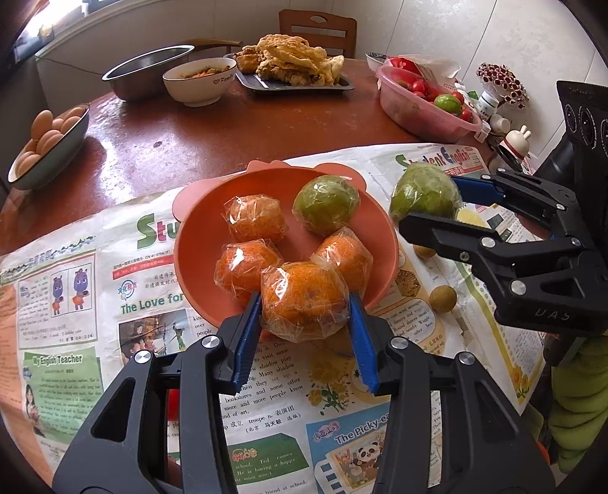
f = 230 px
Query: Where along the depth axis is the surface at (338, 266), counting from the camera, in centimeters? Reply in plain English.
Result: Relative to the camera, the surface at (338, 266) sits at a depth of 13.3 cm.
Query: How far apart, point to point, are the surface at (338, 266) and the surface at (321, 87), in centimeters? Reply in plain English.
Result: The distance from the surface at (338, 266) to the surface at (321, 87) is 33.0 cm.
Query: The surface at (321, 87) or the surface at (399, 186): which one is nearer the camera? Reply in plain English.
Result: Out of the surface at (321, 87) and the surface at (399, 186), closest to the camera is the surface at (399, 186).
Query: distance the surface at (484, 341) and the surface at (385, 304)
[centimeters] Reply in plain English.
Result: Straight-line distance, the surface at (484, 341) to the surface at (385, 304): 11.9 cm.
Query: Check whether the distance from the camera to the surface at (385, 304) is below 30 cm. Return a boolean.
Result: true
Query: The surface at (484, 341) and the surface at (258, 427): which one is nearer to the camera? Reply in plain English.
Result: Out of the surface at (484, 341) and the surface at (258, 427), closest to the camera is the surface at (258, 427).
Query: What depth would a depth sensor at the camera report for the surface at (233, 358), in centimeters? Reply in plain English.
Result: Along the camera's viewing axis, the surface at (233, 358) is 7.1 cm out.
